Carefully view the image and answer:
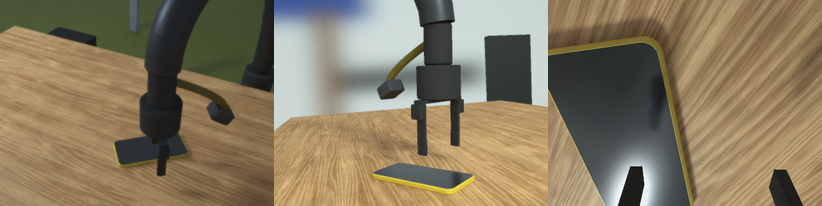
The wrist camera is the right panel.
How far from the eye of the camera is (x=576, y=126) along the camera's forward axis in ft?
0.482

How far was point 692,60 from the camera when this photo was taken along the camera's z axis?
5.11 inches

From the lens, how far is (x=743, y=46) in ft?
0.408

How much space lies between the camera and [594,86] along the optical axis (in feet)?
0.432

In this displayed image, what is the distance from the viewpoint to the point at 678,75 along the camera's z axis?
13.5 cm

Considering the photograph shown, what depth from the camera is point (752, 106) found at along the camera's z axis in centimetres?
14.4

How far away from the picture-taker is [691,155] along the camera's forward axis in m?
0.167

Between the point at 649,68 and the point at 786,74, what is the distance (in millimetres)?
82

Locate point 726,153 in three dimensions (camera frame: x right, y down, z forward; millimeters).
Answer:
(31, 37, 164)

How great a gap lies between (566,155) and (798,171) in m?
0.179

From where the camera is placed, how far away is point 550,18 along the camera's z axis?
0.121 m

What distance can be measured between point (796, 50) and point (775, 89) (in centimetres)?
2.6

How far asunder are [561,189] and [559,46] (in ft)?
0.415

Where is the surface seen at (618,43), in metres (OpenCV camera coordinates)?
(-0.036, -0.033, 0.119)

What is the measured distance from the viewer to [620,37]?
0.408ft

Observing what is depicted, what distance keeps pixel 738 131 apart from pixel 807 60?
0.207 feet

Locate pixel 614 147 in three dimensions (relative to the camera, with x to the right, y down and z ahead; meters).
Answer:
(-0.049, 0.031, 0.155)
